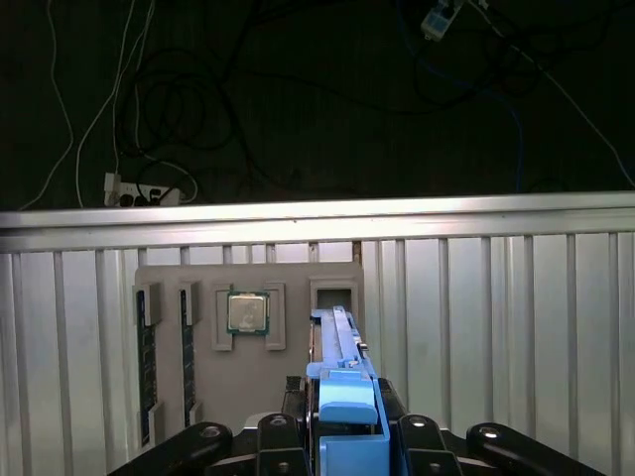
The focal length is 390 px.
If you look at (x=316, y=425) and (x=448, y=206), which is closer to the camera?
(x=316, y=425)

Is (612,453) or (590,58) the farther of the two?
(590,58)

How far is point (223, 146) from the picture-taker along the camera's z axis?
1.20m

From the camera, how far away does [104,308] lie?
365 millimetres

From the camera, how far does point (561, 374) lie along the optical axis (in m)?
0.37

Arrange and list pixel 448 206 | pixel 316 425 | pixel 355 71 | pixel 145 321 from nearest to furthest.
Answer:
pixel 316 425 → pixel 145 321 → pixel 448 206 → pixel 355 71

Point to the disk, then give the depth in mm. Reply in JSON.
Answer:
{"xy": [337, 347], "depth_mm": 176}

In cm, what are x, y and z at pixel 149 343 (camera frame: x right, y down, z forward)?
(-14.9, 8.9, 34.6)

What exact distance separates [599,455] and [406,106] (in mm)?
1033

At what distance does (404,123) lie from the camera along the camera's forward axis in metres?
1.20

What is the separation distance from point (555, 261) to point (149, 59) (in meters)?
1.26

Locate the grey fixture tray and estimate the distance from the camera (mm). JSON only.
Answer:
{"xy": [243, 382], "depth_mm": 357}

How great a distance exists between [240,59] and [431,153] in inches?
25.48

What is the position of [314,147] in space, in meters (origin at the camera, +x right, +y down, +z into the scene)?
(-0.011, -0.292, 1.194)

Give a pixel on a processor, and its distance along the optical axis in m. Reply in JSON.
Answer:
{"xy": [246, 311], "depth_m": 0.344}

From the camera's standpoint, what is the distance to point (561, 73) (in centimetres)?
119.7

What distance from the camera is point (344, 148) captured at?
119.5cm

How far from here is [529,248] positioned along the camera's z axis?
14.37 inches

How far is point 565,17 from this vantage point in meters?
1.19

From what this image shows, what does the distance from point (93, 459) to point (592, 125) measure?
147.2cm
